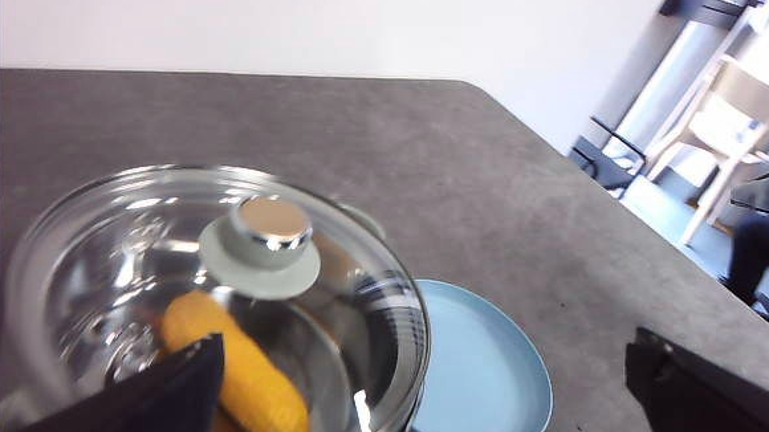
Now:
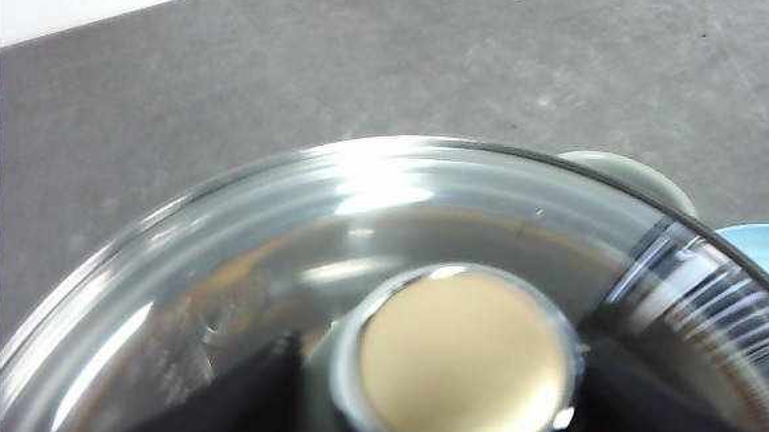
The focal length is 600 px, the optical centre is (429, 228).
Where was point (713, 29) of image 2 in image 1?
[447, 181]
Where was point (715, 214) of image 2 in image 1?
[419, 277]
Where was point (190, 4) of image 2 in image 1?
[92, 75]
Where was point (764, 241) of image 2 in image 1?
[439, 292]
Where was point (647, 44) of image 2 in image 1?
[405, 180]
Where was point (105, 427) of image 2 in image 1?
[84, 258]
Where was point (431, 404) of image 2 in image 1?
[262, 224]
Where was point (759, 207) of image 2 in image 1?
[444, 278]
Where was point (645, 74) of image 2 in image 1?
[399, 196]
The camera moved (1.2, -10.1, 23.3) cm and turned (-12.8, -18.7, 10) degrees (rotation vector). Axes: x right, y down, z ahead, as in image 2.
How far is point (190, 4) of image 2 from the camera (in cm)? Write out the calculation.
In image 1: (92, 75)
Lens distortion: small
With the camera's turn undone = (92, 75) rotated by (12.8, 18.7, -10) degrees = (272, -6)
Disparity in x = 272 - 190 = 82 px
Pixels from centre = 272 - 429 = -157 px
Depth = (focal length * move right - pixels from centre * move ahead) / disparity = (600 * 1.2 - (-157) * 23.3) / 82 = (720 - (-3658.1)) / 82 = 4378.1 / 82 = 53.4 cm
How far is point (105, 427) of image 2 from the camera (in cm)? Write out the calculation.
In image 1: (84, 258)
Lens distortion: small
With the camera's turn undone = (84, 258) rotated by (12.8, 18.7, -10) degrees = (307, 164)
Disparity in y = 164 - 427 = -263 px
Pixels from centre = 164 - 228 = -64 px
Depth = (focal length * move down - pixels from centre * move ahead) / disparity = (600 * (-10.1) - (-64) * 23.3) / (-263) = (-6060 - (-1491.2)) / (-263) = -4568.8 / (-263) = 17.4 cm
